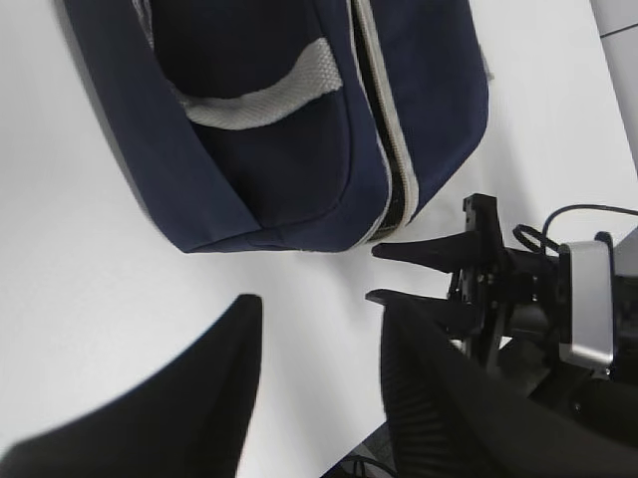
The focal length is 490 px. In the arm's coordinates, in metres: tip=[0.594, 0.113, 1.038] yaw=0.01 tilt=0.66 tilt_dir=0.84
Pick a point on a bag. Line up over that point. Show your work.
Bag: at (277, 124)
Where the gripper would land: (147, 295)
Gap right in the picture ≈ 0.017 m
Gap up in the picture ≈ 0.081 m
Picture right, in the arm's axes = (cos(yaw), sin(yaw)) = (cos(0.01), sin(0.01)) = (1.000, 0.010)
Picture up, in the arm's axes = (-sin(yaw), cos(yaw)) = (-0.010, 1.000)
Move = gap right * picture right + gap up * picture up = 0.017 * (1.000, 0.010) + 0.081 * (-0.010, 1.000) = (0.016, 0.081) m
Goal = tip + move = (0.594, 0.113) + (0.016, 0.081) = (0.610, 0.194) m
Distance to move = sqrt(0.016^2 + 0.081^2) = 0.083 m
Already lined up (within 0.02 m)? 0.083 >= 0.02, so no
